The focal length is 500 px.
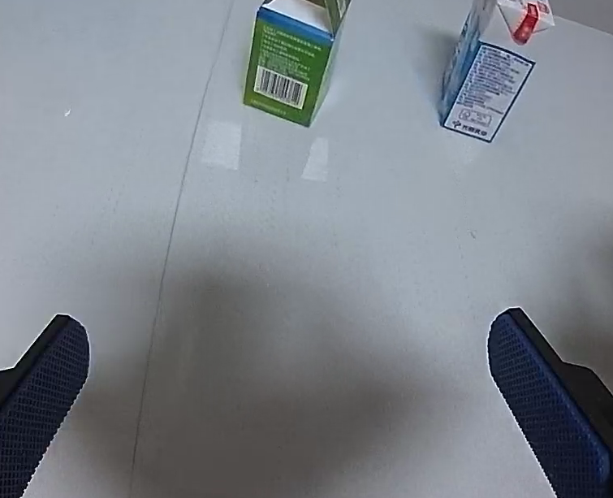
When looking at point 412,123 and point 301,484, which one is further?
point 412,123

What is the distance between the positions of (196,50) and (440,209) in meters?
0.204

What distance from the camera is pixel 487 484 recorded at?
217mm

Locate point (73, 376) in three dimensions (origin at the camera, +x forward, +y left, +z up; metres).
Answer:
(0.100, 0.051, -0.030)

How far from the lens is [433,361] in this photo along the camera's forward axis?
247mm

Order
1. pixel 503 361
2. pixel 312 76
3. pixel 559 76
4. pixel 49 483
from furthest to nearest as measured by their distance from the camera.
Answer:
pixel 559 76, pixel 312 76, pixel 49 483, pixel 503 361

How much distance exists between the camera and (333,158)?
30.4 cm

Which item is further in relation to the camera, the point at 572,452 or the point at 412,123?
the point at 412,123

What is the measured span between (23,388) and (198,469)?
14.3cm

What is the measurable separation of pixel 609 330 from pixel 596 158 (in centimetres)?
15.4

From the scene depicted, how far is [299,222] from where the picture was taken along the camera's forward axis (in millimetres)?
276

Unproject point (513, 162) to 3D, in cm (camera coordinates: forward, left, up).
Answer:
(33.2, -14.9, 5.9)

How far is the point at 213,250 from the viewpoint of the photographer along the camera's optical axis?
258 mm

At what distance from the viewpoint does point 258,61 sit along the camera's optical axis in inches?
10.99

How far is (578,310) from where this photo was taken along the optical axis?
0.277 metres

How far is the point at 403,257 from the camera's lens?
0.905 feet

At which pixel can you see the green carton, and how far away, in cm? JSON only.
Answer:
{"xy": [291, 58], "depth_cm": 26.9}

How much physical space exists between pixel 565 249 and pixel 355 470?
0.198m
